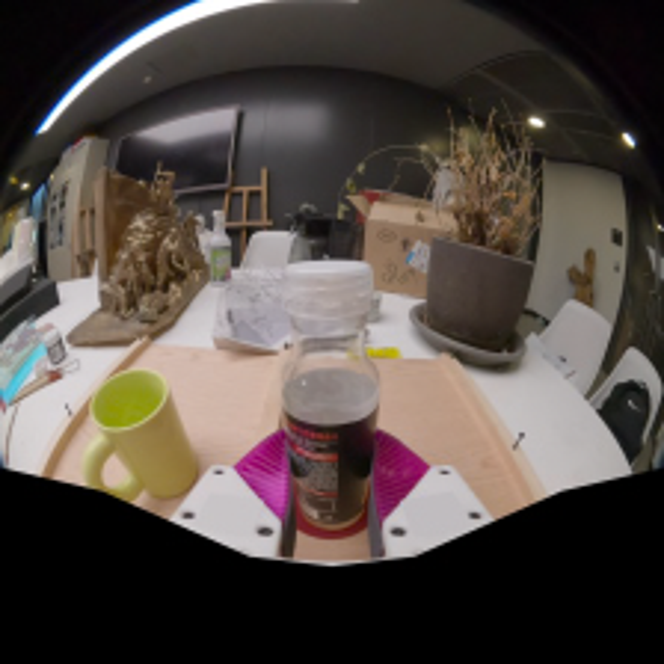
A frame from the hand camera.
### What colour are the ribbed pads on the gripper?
They are bright magenta.

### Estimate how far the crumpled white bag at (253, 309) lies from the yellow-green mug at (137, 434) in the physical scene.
43.0 cm.

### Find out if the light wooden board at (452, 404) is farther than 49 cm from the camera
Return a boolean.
False

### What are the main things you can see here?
I can see a mug, a bottle-like container of dark liquid, a potted dry plant, a cardboard box, a sculpture-like piece, a plastic bag, a screen and some chairs.

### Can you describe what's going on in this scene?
A gripper is positioned around a clear container of dark liquid on a wooden surface, with a mug standing beside it. Behind them on a white table are a sculpture-like piece, a plastic bag and a potted plant. The room beyond has a dark wall, a wall-mounted screen and some white chairs.

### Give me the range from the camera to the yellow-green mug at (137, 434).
12.5 cm.

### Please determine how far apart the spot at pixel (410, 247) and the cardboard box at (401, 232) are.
5.0 cm.

